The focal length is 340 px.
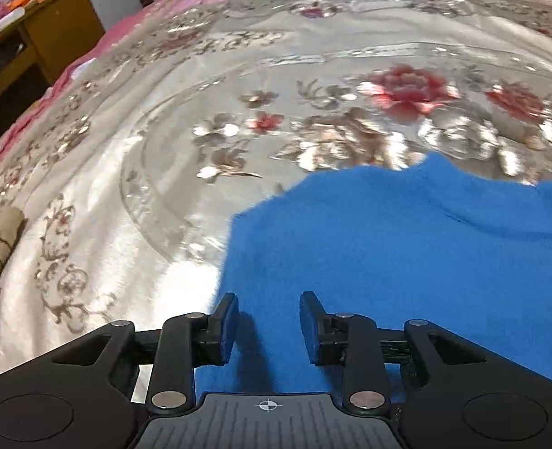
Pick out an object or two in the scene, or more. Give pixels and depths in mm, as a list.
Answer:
- sweater (427, 268): 183 mm

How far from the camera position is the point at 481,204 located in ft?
0.689

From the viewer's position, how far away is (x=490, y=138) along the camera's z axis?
26.2 centimetres

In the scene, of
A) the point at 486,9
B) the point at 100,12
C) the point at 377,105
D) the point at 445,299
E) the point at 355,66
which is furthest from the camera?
the point at 100,12

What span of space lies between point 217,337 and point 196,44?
0.517 m

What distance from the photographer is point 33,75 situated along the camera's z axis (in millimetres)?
944

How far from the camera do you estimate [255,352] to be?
5.80 inches

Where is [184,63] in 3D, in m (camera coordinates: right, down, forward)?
(-0.136, -0.238, 0.450)

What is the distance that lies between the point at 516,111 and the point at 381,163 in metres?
0.178

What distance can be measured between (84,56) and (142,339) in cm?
93.3

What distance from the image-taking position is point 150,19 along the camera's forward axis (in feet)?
2.590

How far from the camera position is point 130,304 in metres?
0.225

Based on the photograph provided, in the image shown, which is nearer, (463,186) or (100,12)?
(463,186)

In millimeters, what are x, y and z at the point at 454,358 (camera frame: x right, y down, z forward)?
(44, 33, 70)

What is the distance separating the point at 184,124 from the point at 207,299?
0.708 feet

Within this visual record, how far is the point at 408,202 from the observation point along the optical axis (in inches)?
8.76

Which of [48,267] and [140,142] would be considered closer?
[48,267]

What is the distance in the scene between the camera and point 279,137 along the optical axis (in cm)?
31.4
